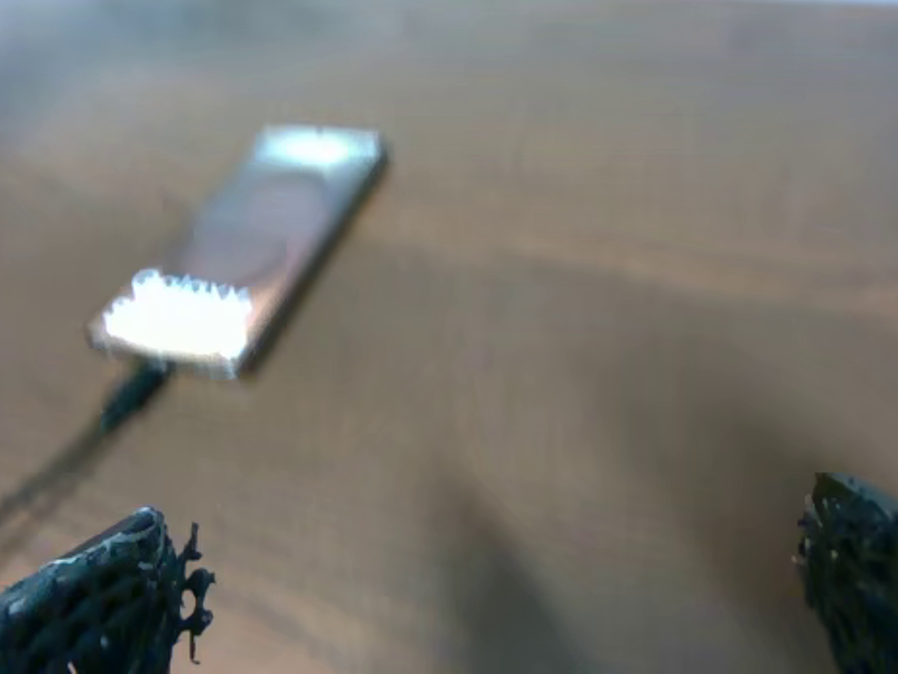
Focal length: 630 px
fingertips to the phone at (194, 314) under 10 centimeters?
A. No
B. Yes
A
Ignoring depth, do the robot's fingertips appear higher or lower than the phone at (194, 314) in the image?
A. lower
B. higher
A
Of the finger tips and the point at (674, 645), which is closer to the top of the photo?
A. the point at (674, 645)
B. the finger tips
B
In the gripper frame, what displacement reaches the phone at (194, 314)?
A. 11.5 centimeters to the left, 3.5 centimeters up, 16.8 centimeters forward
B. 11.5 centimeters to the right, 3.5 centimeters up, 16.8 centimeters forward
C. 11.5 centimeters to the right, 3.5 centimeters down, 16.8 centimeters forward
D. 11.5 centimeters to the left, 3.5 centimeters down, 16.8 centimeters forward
D
